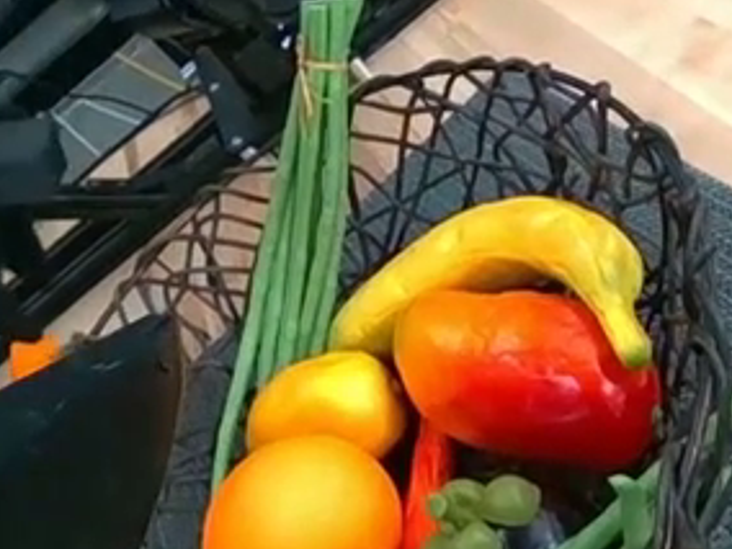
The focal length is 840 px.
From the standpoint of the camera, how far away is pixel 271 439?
0.376m

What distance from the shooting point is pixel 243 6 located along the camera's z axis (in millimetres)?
592

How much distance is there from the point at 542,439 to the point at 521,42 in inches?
12.52

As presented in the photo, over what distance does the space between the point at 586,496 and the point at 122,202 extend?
0.472 meters

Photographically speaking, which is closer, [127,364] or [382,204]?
[127,364]

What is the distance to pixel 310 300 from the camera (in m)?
0.418

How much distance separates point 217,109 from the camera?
0.675m

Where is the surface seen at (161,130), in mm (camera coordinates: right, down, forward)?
(-193, -138, 792)

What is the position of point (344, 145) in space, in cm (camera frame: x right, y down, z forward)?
(-1.0, -6.3, 40.0)

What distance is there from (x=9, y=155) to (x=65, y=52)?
51.5 centimetres

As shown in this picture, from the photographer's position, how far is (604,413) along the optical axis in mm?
303

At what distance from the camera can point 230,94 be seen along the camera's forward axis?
676mm

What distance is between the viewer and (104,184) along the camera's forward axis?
0.674 meters

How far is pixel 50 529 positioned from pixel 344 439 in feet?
0.929

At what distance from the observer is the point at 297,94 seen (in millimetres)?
391

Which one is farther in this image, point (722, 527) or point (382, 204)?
point (382, 204)

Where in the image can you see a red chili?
(418, 509)

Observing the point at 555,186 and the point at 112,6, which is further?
the point at 112,6
